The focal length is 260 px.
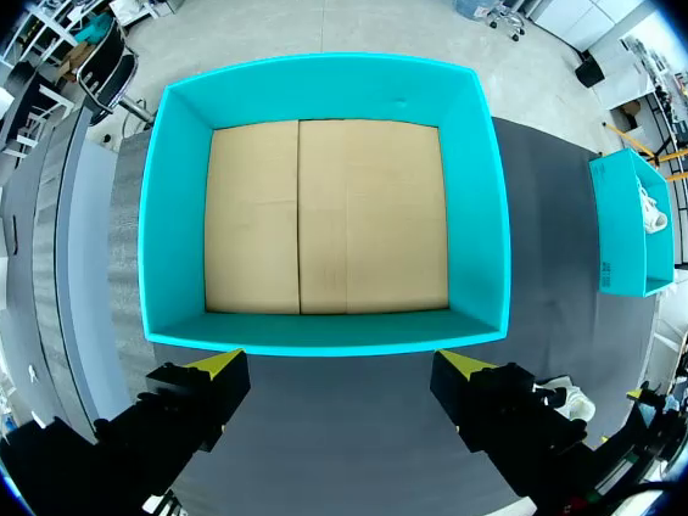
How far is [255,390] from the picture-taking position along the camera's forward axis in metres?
0.344

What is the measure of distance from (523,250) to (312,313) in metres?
0.350

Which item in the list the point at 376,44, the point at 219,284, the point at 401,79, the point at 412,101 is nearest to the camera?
the point at 401,79

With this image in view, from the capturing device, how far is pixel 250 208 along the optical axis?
1.112 ft

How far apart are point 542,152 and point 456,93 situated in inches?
10.20

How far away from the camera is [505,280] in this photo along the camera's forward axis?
21.1cm

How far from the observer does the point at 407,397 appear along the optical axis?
1.142 feet

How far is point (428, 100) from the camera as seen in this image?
0.282 meters

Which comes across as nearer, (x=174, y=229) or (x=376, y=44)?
(x=174, y=229)

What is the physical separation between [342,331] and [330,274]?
0.101 m

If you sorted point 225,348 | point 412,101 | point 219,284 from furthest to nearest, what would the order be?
point 219,284
point 412,101
point 225,348

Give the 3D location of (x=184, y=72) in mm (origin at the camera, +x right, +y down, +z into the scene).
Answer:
(-942, -1102, 1002)

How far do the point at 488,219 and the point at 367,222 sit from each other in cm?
16.1

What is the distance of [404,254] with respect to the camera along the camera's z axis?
0.346 m

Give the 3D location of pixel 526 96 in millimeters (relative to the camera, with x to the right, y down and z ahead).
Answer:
(1118, -981, 1035)

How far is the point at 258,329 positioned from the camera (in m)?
0.263

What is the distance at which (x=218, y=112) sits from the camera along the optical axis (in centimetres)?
29.0

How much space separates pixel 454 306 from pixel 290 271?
0.229 m

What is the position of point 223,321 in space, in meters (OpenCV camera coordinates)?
(-0.149, 0.079, 0.287)

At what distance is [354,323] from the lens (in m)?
0.297

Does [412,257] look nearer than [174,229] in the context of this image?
No

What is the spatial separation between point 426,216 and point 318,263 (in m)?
0.165

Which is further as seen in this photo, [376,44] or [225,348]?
[376,44]
